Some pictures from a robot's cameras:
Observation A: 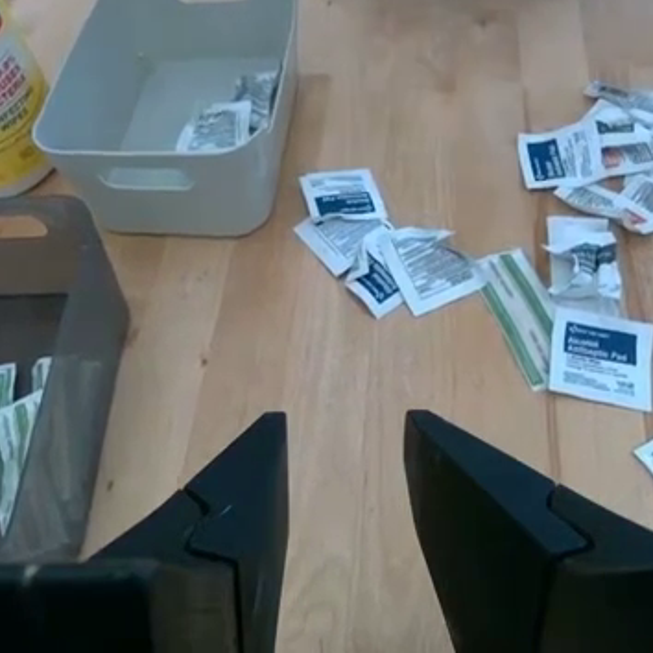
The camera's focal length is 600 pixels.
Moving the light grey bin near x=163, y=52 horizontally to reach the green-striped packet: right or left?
Right.
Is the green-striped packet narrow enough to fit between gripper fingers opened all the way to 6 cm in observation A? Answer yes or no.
Yes.
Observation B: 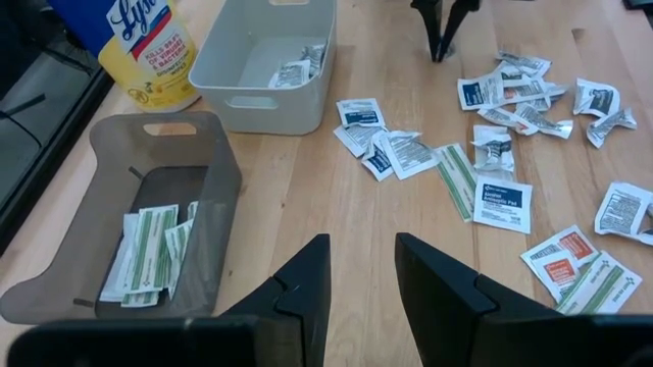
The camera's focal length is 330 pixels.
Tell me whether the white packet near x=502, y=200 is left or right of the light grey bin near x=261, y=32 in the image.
Right.
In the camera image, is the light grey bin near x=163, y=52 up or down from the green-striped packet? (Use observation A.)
Up.
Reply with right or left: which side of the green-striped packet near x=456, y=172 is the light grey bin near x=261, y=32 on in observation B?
Left.
